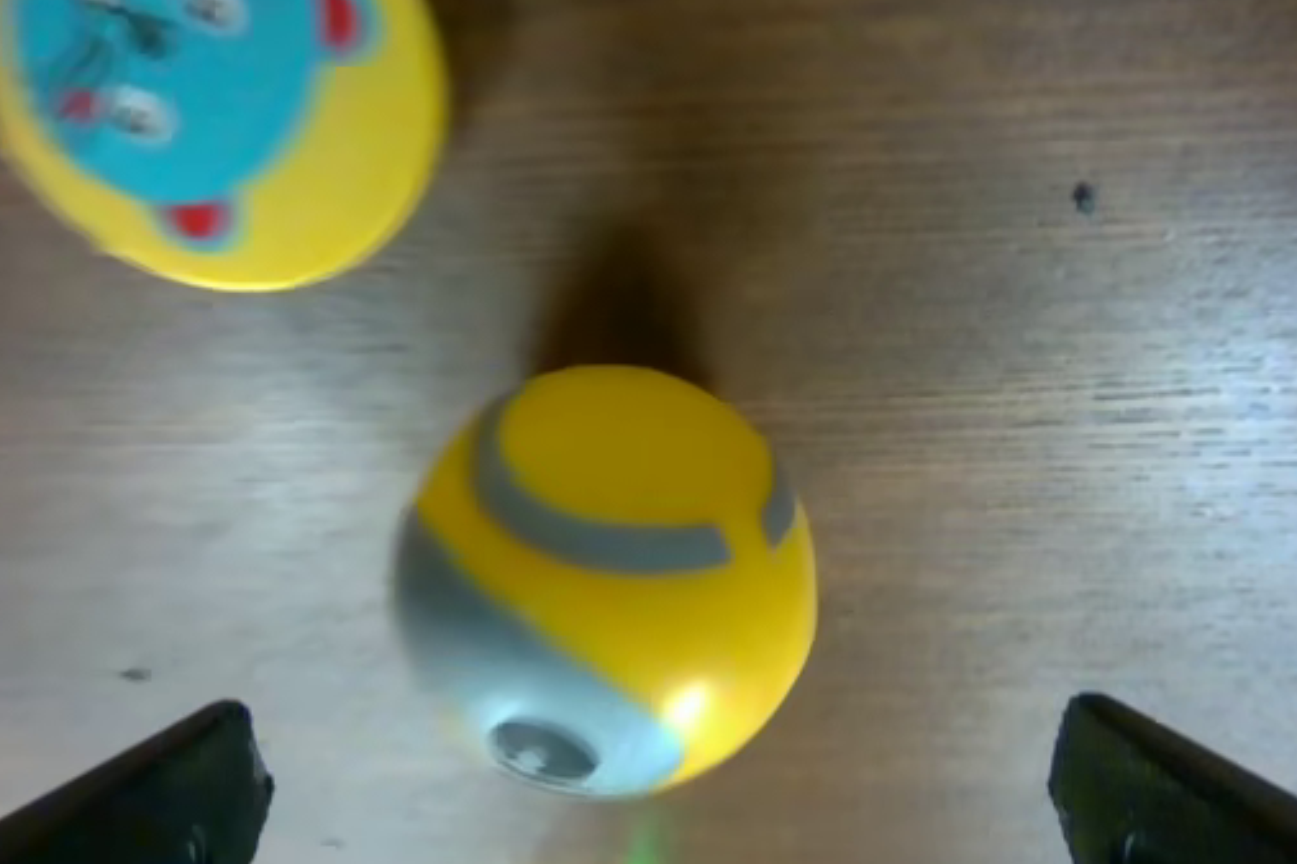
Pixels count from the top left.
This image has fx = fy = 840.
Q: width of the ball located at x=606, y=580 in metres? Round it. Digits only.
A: 0.05
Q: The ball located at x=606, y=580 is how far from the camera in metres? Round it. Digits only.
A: 0.09
